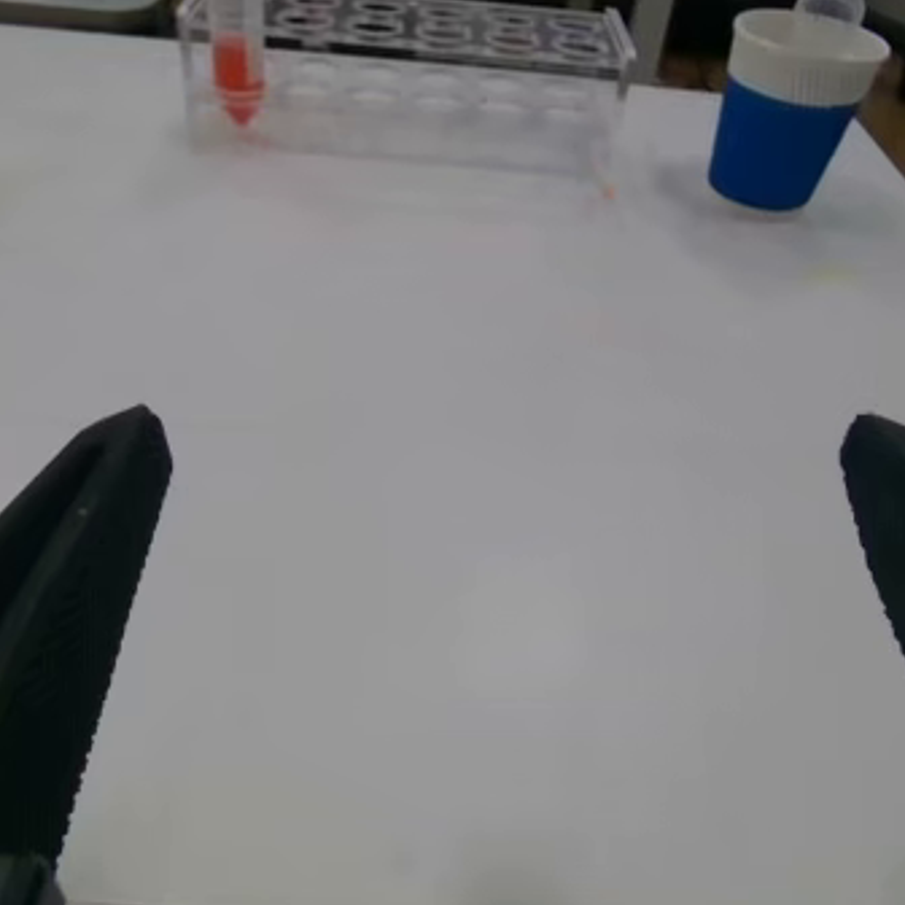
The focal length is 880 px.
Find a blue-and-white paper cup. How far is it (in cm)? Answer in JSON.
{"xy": [803, 55], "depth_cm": 41.8}
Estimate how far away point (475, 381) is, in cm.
36.8
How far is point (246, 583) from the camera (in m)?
0.28
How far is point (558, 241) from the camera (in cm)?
45.7
